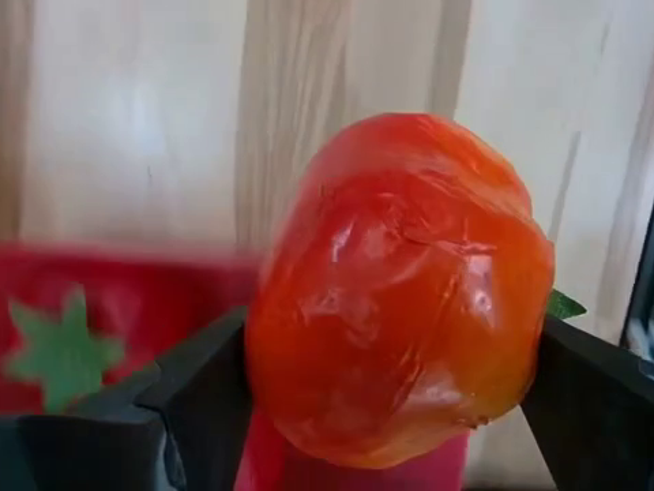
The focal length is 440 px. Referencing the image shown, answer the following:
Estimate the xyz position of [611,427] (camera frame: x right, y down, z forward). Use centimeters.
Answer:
(4.5, 2.9, 6.8)

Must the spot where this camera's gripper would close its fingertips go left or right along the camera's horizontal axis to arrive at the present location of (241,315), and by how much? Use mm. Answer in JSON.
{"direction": "left", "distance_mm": 33}

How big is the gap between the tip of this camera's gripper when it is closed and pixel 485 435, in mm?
185

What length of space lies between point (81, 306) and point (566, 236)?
234 millimetres

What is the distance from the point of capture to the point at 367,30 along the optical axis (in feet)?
0.688

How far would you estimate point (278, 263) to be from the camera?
84mm

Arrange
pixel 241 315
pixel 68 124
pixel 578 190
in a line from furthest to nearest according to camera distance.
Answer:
1. pixel 578 190
2. pixel 68 124
3. pixel 241 315

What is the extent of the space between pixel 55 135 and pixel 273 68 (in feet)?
0.334

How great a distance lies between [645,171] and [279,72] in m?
0.207

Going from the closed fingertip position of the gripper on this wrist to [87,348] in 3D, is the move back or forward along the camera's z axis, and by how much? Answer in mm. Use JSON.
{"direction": "forward", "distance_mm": 41}

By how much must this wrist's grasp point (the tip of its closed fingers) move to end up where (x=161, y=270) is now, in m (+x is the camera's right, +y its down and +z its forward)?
(-0.075, -0.011, 0.056)

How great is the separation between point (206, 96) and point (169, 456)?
176 mm

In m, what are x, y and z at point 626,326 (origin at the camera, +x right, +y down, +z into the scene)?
(0.176, 0.048, 0.250)

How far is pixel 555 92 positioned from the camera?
22.6 cm

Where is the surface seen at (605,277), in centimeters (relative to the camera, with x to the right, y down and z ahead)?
(16.0, 1.8, 24.6)

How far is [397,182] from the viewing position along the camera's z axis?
3.11 inches

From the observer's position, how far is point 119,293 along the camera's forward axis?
6.10 inches

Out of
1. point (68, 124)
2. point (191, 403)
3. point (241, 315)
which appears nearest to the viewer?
point (191, 403)

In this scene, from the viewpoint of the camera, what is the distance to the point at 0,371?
15.1 cm

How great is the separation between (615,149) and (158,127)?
0.778 ft

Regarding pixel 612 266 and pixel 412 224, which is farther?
pixel 612 266

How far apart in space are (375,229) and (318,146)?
0.146 meters

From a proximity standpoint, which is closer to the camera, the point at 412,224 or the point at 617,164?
the point at 412,224

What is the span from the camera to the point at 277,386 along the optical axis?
82mm

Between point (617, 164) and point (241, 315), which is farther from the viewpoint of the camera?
point (617, 164)

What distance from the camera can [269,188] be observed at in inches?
8.47

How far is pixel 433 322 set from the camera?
7.4cm
